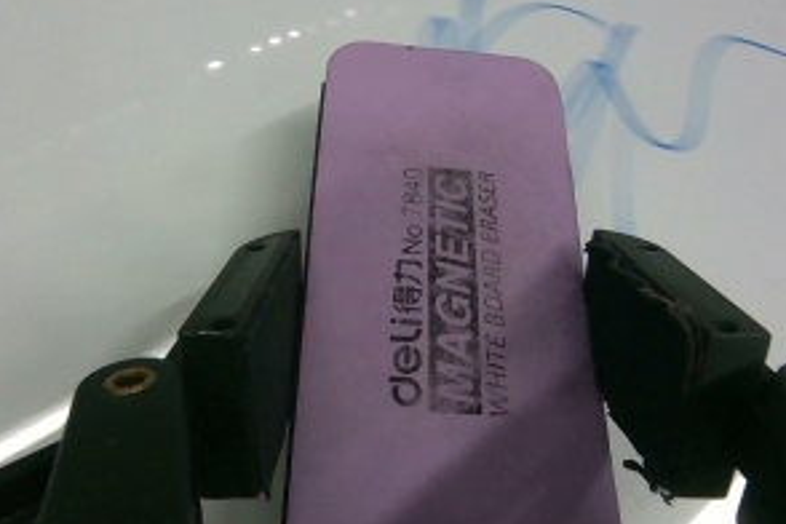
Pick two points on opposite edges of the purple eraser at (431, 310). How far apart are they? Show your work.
True span ~ 4.3 cm
Endpoints: (306, 310), (584, 310)
Span in the image = 584 - 306 = 278 px
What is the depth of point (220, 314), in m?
0.072
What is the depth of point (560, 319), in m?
0.089
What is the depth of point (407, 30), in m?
0.167
